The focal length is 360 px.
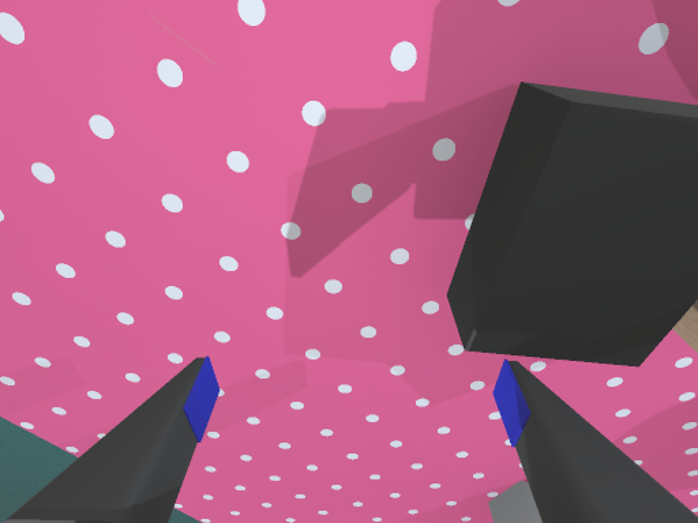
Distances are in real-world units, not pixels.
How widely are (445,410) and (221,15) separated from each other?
0.557 feet

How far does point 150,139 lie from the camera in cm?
9.9

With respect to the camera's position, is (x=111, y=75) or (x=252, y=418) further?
(x=252, y=418)

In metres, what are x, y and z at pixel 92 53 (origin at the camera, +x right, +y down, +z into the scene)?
(-0.063, -0.051, 0.087)

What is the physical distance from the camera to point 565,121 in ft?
0.227

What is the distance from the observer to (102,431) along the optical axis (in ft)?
0.599

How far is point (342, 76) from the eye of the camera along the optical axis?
3.52 inches

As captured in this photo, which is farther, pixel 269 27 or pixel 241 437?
pixel 241 437

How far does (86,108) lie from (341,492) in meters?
0.227

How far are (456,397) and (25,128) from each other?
18.0 cm

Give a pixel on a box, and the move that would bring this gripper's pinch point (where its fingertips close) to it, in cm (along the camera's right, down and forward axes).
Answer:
[582,229], offset (5.1, -4.2, -2.7)

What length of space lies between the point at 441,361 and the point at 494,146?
8.9cm

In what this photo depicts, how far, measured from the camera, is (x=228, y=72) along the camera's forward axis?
89mm

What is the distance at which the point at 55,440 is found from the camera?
0.189 m

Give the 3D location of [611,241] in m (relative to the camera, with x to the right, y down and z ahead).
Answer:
(0.061, -0.005, 0.083)

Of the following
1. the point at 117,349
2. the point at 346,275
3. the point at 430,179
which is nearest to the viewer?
the point at 430,179

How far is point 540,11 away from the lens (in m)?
0.081

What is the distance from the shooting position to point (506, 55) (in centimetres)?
8.6
